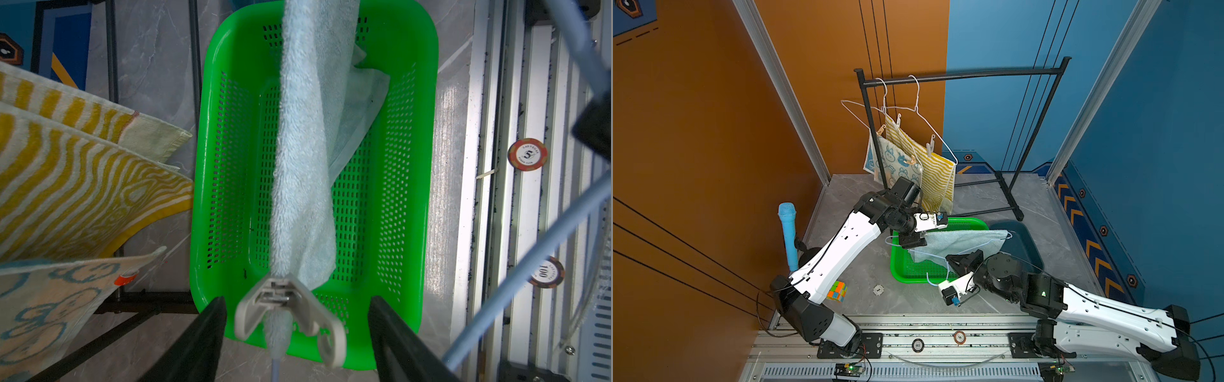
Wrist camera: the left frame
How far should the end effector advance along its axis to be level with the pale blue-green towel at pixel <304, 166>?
4.7 cm
